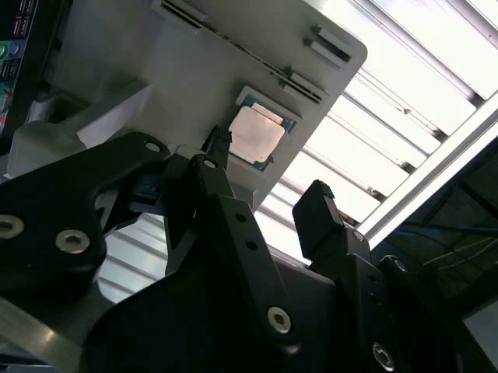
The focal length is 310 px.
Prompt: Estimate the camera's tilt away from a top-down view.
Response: 31 deg

